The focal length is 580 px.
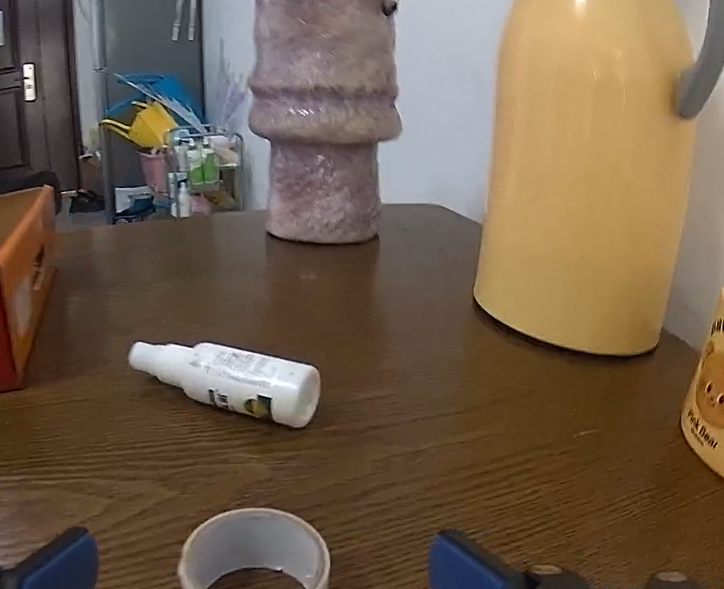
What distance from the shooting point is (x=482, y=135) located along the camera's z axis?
0.742 meters

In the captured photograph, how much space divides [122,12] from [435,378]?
9.693 feet

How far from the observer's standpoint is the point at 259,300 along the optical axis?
0.398 meters

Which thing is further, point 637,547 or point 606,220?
point 606,220

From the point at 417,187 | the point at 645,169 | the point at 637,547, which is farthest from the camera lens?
the point at 417,187

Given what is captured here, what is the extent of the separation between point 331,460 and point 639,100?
0.262 m

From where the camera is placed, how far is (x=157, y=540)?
0.615 ft

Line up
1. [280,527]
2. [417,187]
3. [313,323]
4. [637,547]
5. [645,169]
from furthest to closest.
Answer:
[417,187]
[313,323]
[645,169]
[637,547]
[280,527]

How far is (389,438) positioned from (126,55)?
2.966 m

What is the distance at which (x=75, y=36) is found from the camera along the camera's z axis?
389.8 cm

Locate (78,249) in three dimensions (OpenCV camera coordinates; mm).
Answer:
(-260, -49, 498)

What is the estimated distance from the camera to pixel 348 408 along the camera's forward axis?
28.1cm

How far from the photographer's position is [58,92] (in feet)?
13.105

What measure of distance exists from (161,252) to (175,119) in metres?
2.196

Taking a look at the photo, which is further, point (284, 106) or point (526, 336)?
point (284, 106)

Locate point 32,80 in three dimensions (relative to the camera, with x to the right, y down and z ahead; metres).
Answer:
(-2.477, -1.818, 3.877)

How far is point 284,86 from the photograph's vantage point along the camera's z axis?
18.41 inches

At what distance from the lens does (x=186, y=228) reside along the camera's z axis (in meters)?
0.562

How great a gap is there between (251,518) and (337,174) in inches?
14.91

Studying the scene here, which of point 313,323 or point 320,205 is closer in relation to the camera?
point 313,323

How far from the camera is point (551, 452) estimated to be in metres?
0.258

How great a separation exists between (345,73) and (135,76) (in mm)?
2367

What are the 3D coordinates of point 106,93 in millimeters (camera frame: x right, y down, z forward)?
(-1233, -1069, 2648)
